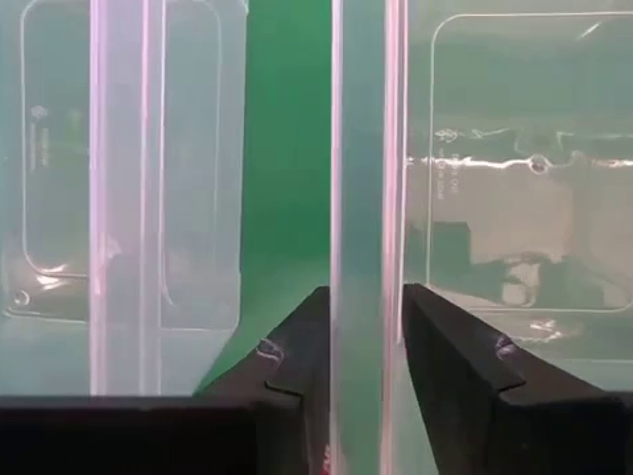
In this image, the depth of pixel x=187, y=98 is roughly 8.8 inches.
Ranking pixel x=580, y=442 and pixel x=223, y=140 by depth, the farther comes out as pixel x=223, y=140.
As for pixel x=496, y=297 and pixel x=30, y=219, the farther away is pixel x=30, y=219.
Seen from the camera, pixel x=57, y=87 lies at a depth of 9.2 inches.
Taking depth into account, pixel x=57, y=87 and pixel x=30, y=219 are 2.9 inches apart.
